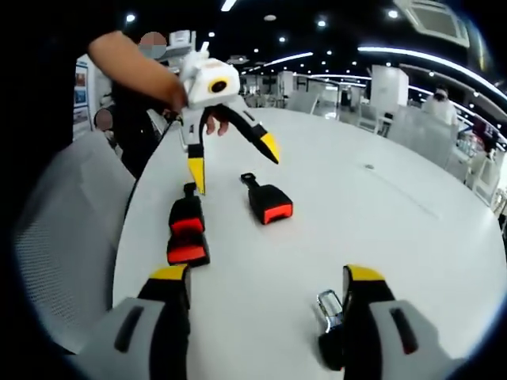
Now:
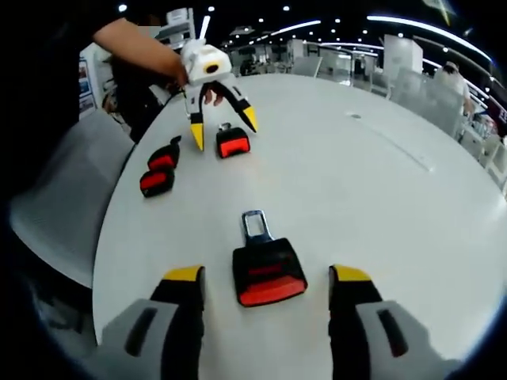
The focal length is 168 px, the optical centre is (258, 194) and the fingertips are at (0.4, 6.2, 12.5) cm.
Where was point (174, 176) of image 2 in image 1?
[207, 243]
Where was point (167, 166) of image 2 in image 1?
[197, 231]
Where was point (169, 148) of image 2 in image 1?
[190, 203]
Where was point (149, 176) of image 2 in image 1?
[179, 247]
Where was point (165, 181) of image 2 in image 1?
[201, 256]
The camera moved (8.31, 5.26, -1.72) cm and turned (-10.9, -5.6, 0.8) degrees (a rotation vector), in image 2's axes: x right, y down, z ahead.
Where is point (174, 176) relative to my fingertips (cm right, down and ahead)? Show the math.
Match in image 1: (207, 243)
Lens distortion: too large to triangulate
Depth ≈ 23.9 cm
Right of the camera ≈ -13.2 cm
Down from the camera ≈ -2.9 cm
From the fingertips = (right, down, depth) - fingertips = (-13.2, -2.9, 23.9) - (0.4, 6.2, 12.5) = (-13.6, -9.1, 11.4) cm
Between the fingers? no
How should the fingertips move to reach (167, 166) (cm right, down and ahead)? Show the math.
Match in image 1: (197, 231)
Lens distortion: too large to triangulate
Depth ≈ 23.3 cm
Right of the camera ≈ -14.3 cm
Down from the camera ≈ -4.4 cm
From the fingertips = (right, down, depth) - fingertips = (-14.3, -4.4, 23.3) - (0.4, 6.2, 12.5) = (-14.7, -10.6, 10.8) cm
Between the fingers? no
